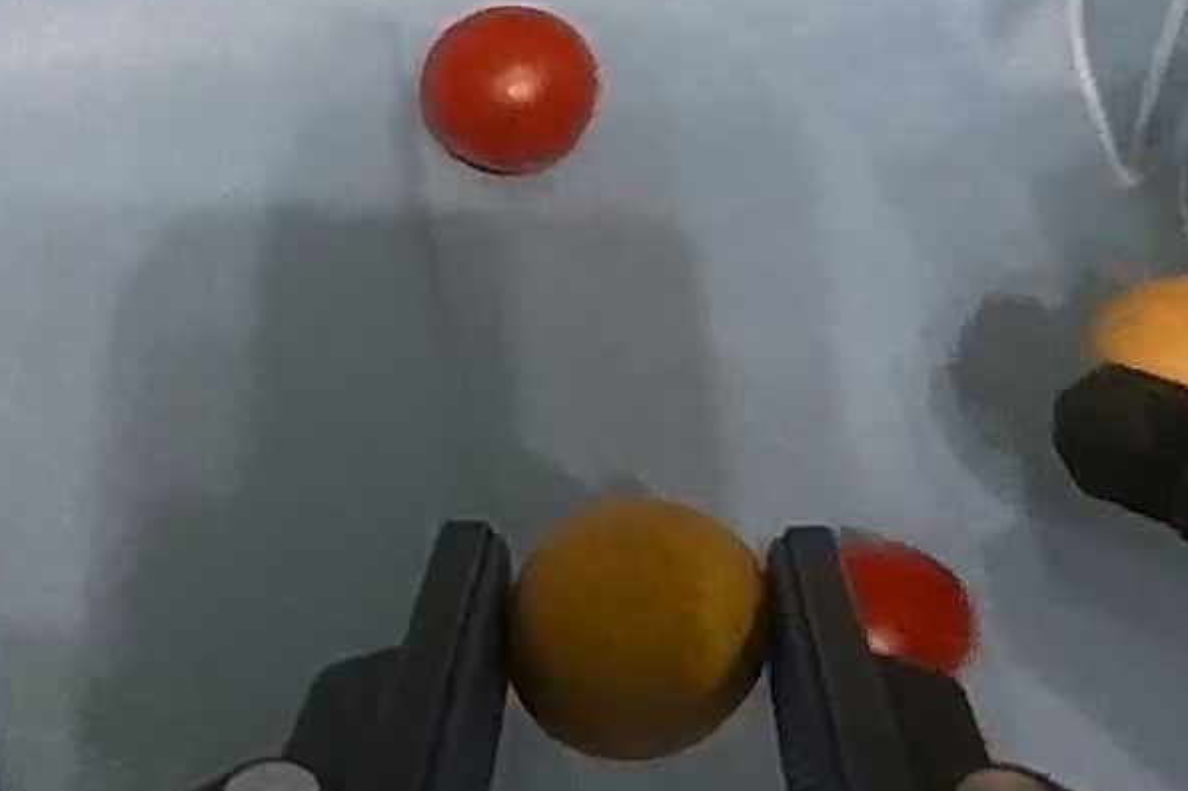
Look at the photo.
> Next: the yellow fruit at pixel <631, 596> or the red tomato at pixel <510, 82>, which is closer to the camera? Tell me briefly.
The yellow fruit, by the look of it.
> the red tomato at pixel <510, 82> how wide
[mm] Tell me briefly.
Somewhere near 29mm.
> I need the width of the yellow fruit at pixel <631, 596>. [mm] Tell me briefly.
22mm
